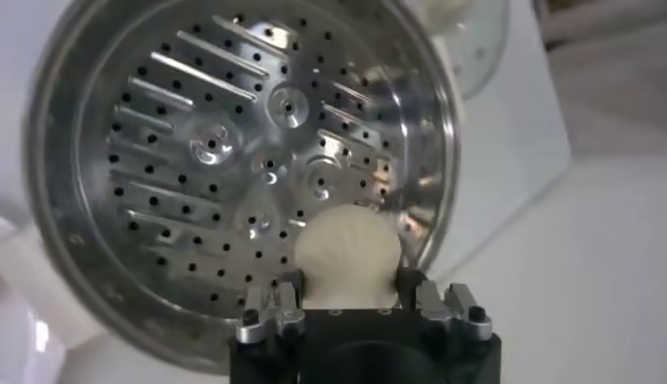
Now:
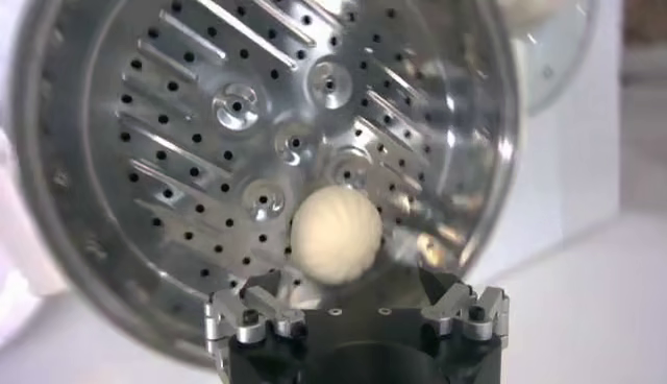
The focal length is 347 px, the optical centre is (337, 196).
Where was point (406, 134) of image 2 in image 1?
[365, 134]
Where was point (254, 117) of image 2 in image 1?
[229, 149]
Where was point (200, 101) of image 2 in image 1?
[179, 146]
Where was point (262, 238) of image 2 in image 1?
[258, 254]
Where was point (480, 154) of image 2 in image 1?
[432, 139]
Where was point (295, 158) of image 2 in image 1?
[272, 177]
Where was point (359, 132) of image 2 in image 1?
[323, 142]
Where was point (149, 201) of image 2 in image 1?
[151, 244]
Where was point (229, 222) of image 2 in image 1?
[226, 247]
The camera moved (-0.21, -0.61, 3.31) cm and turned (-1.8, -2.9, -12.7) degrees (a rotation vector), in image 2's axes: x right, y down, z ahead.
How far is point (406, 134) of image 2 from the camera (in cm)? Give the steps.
Same point in image 1: (365, 134)
Lens distortion: small
Without the rotation = (365, 134) rotated by (1.8, 2.9, 12.7) degrees = (397, 132)
Disparity in x = 397 - 406 = -9 px, too small to triangulate
Estimated depth ≈ 28.5 cm
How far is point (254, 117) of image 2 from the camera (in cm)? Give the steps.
Same point in image 1: (229, 149)
Lens distortion: small
Without the rotation = (229, 149) rotated by (1.8, 2.9, 12.7) degrees = (261, 118)
Disparity in x = 261 - 254 = 7 px, too small to triangulate
Estimated depth ≈ 24.8 cm
